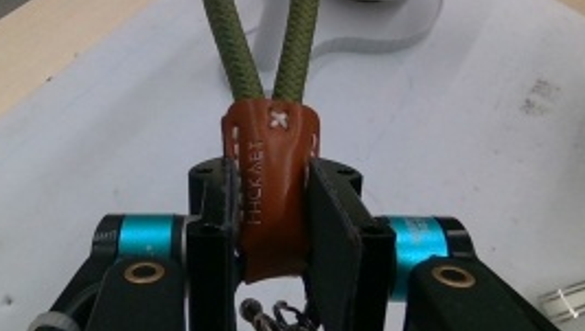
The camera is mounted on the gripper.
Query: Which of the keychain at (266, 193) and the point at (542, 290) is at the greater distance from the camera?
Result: point at (542, 290)
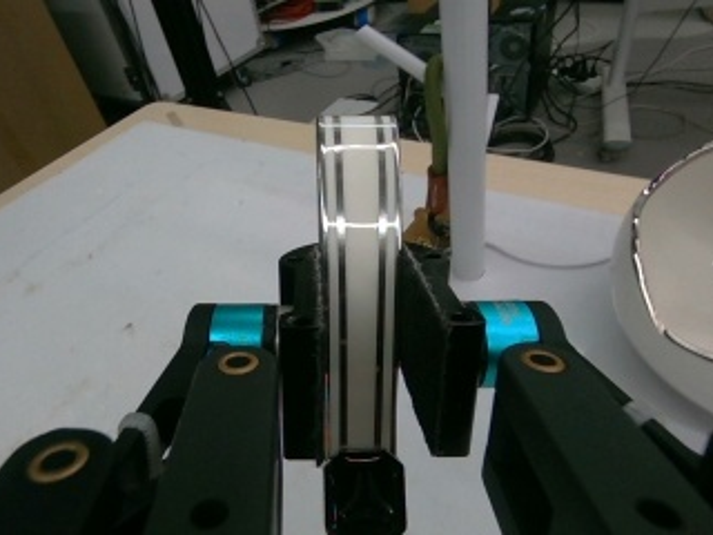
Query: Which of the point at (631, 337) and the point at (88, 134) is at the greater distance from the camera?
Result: point at (88, 134)
